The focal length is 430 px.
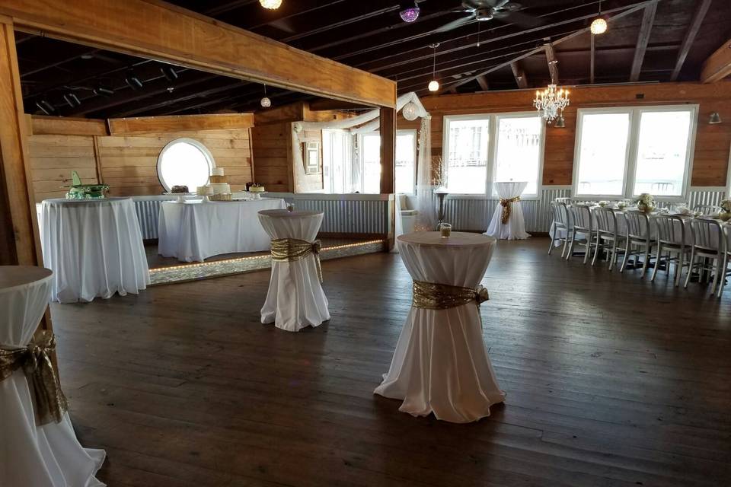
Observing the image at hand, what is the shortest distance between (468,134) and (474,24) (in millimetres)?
4317

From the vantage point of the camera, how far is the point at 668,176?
8.91 meters

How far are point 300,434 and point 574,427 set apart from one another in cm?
147

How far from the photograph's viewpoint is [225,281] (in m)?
5.55

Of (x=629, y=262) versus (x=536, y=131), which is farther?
(x=536, y=131)

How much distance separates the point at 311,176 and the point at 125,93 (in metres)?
3.48

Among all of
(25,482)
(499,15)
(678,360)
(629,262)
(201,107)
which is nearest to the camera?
(25,482)

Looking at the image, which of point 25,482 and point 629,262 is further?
point 629,262

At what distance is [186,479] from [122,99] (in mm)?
6308

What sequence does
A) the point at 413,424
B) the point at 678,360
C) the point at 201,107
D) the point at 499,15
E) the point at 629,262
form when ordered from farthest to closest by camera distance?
the point at 201,107, the point at 629,262, the point at 499,15, the point at 678,360, the point at 413,424

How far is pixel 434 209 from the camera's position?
359 inches

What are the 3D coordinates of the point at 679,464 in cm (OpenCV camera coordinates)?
(148, 104, 204)

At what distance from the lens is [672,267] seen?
6453 mm

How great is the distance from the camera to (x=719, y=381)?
2.85 m

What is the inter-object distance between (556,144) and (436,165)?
2.57 m

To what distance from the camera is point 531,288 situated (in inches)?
203

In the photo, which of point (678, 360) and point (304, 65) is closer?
point (678, 360)

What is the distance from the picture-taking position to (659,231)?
5.74 m

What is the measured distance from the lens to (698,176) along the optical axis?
8.70m

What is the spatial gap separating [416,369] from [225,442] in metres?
1.10

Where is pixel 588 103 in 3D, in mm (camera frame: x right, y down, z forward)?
(4642, -2928, 9047)

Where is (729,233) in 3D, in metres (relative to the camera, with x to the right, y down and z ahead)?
(4.04, -0.11, 4.83)

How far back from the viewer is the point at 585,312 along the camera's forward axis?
4258 mm
